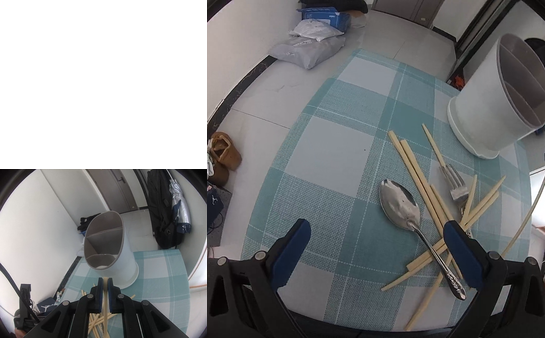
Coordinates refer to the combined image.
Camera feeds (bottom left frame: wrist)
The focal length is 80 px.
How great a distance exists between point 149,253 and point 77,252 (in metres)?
1.143

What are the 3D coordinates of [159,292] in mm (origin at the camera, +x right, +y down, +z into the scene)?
(131, 82, 150)

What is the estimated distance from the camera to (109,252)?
0.192m

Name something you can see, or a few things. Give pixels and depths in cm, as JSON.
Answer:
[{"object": "white divided holder", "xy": [124, 258], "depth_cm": 14.5}]

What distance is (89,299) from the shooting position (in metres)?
0.071

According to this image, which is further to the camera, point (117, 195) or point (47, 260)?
point (117, 195)

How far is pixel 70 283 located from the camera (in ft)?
1.031

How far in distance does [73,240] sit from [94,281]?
1.070 m

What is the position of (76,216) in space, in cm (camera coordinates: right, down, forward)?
(-52.6, -76.9, 120.8)

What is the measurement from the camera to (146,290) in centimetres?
17.3

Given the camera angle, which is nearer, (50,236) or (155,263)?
(155,263)

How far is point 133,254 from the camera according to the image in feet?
0.587

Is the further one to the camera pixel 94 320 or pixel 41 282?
pixel 41 282

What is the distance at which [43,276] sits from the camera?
75.0 cm

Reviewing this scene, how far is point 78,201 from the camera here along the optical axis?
1.216m

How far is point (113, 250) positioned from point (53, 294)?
1090mm

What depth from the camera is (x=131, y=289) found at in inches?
7.67

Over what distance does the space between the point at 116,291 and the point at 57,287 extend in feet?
3.652
